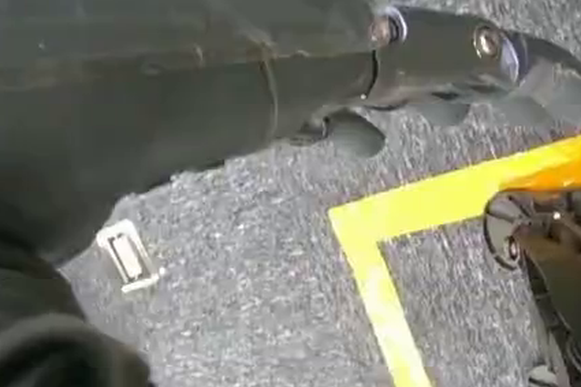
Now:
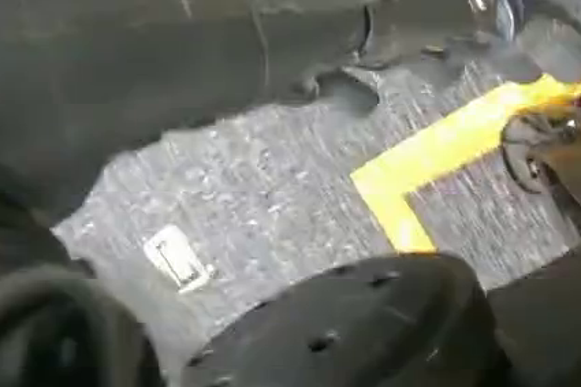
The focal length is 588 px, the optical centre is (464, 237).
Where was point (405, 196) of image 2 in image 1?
[379, 242]
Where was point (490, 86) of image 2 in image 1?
[482, 157]
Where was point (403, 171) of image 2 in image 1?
[382, 219]
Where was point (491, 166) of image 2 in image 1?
[470, 232]
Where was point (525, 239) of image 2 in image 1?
[489, 306]
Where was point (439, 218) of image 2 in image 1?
[409, 269]
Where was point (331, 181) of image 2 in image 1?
[307, 212]
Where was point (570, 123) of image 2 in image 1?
[555, 215]
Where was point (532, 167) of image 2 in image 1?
[512, 248]
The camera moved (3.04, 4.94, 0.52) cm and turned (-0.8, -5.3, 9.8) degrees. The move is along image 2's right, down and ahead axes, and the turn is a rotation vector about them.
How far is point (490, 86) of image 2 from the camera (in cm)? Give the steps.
Same point in image 1: (482, 157)
Lens distortion: small
Corrected for the turn = (482, 157) rotated by (0.8, 5.3, -9.8) degrees = (522, 142)
Parallax in y = 142 - 86 = 56 px
Pixels from centre = 142 - 237 = -95 px
Depth = (focal length · move down - pixels from centre · move ahead) / parallax = (588 · 4.94 - (-95) · 0.52) / 56 = (2904.72 - (-49.4)) / 56 = 2954.12 / 56 = 52.8 cm
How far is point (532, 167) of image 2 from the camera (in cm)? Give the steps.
Same point in image 1: (512, 248)
Lens distortion: small
Corrected for the turn = (512, 248) rotated by (0.8, 5.3, -9.8) degrees = (568, 227)
Parallax in y = 227 - 167 = 60 px
Pixels from centre = 227 - 237 = -10 px
Depth = (focal length · move down - pixels from centre · move ahead) / parallax = (588 · 4.94 - (-10) · 0.52) / 60 = (2904.72 - (-5.2)) / 60 = 2909.92 / 60 = 48.5 cm
